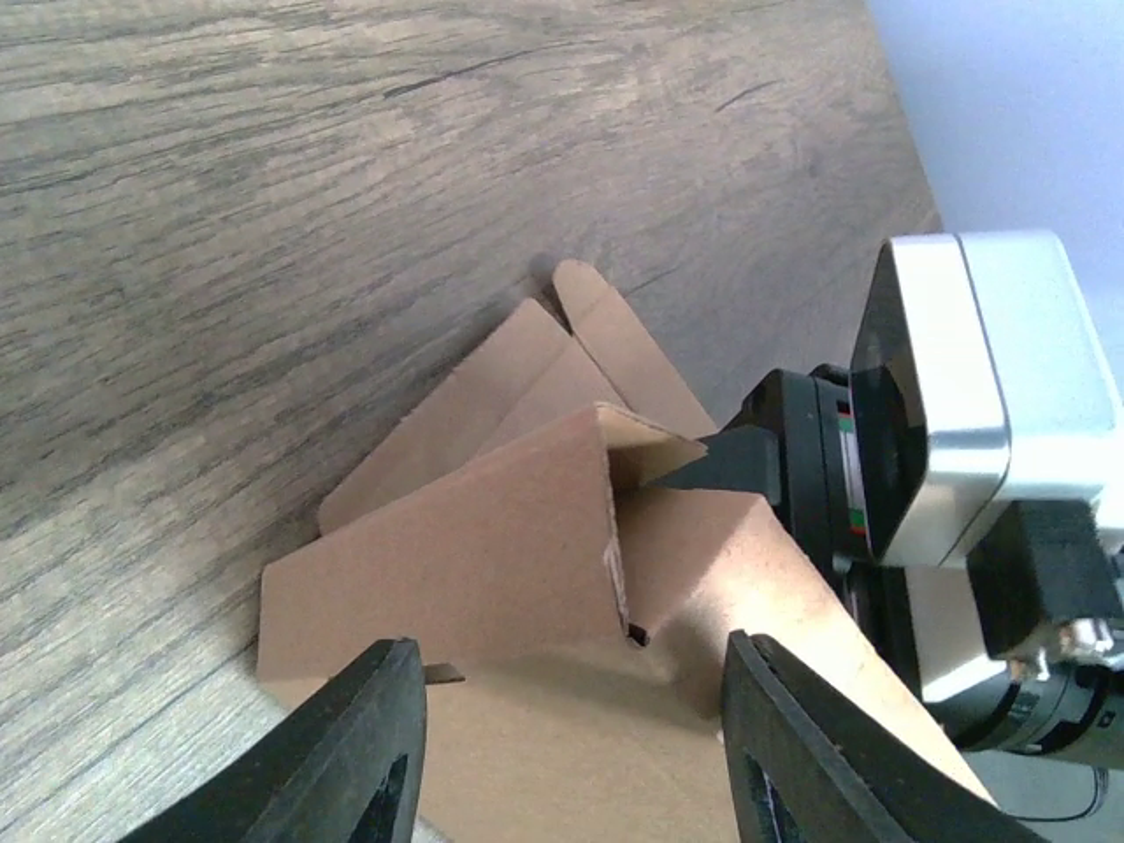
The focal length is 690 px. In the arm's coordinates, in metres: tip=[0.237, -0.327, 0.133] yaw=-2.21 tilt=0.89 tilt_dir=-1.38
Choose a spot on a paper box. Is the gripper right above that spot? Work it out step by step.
Paper box: at (501, 536)
Spot straight below the gripper: (503, 663)
Error right in the picture: about -0.001 m
Error up in the picture: about 0.019 m
Picture right, in the arm's axes = (cos(yaw), sin(yaw)) = (cos(-2.21), sin(-2.21)) = (-0.597, -0.803)
Picture up, in the arm's axes = (-sin(yaw), cos(yaw)) = (0.803, -0.597)
Move = error right * picture right + error up * picture up = -0.001 * (-0.597, -0.803) + 0.019 * (0.803, -0.597) = (0.016, -0.011) m
Target = tip + move = (0.237, -0.327) + (0.016, -0.011) = (0.253, -0.338) m
Distance to move = sqrt(0.016^2 + (-0.011)^2) = 0.019 m
Lined up (within 0.02 m)? 0.019 < 0.02, so yes
